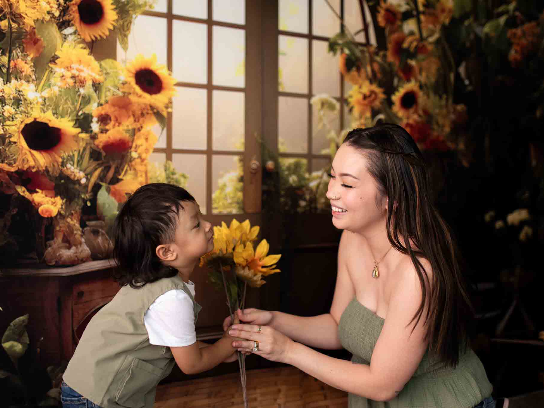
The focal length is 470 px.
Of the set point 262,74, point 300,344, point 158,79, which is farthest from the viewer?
point 262,74

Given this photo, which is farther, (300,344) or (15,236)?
(15,236)

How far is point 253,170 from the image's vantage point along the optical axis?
2575 millimetres

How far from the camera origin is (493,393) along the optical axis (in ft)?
7.89

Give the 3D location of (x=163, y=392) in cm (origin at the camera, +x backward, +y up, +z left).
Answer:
(-222, -88, 51)

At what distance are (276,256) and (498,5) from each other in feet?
9.27

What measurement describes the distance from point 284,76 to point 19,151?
146 cm

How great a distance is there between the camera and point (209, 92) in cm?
241

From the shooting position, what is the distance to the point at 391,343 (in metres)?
1.13

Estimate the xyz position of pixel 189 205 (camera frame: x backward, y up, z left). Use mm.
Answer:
(-1321, -3, 231)

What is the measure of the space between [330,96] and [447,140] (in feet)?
2.89

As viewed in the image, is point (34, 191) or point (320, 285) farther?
point (320, 285)

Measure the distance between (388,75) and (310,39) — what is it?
571 mm

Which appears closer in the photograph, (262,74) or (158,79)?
(158,79)

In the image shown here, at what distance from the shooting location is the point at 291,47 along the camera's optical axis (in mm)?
2709

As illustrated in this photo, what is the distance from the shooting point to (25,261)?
185 cm

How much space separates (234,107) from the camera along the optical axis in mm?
2507

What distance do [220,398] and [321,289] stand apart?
0.87 m

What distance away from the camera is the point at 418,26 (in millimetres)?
3056

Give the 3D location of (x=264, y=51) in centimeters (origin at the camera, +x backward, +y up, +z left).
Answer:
(-260, 84, 4)

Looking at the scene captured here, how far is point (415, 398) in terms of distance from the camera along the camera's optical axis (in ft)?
4.11

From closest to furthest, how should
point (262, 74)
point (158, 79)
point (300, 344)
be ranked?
point (300, 344) → point (158, 79) → point (262, 74)

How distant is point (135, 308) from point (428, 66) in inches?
101
